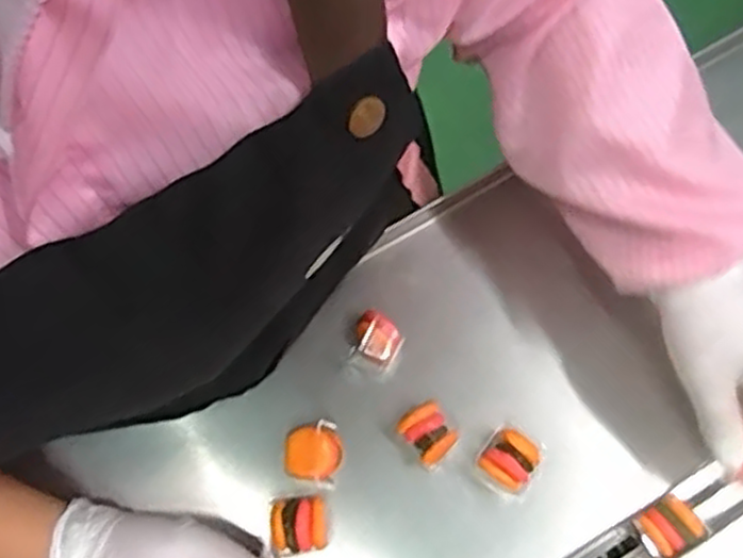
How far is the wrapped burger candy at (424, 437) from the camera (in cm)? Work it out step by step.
Edges: (409, 410), (445, 455)
True size ~ 3.6 cm
Size in the image = sqrt((445 - 409)**2 + (455 - 410)**2) = 58 px
Focal length ~ 780 px
Depth = focal length * true size / size in the image = 780 * 3.6 / 58 = 48.4 cm
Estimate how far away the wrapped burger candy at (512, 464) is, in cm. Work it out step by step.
Edges: (526, 435), (491, 484)
True size ~ 3.7 cm
Size in the image = sqrt((526 - 491)**2 + (484 - 435)**2) = 60 px
Depth = focal length * true size / size in the image = 780 * 3.7 / 60 = 48.1 cm
